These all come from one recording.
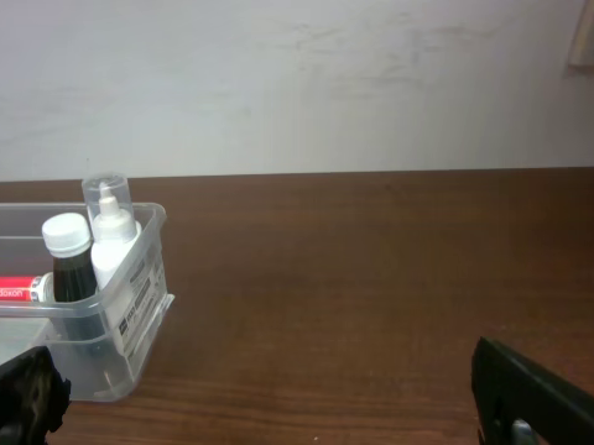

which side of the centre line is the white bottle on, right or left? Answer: left
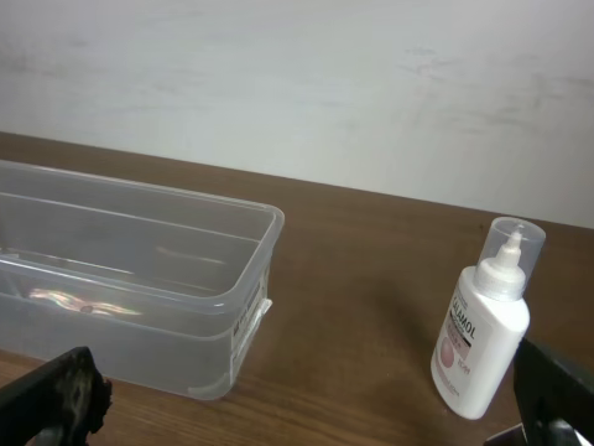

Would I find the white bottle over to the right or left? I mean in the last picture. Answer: right
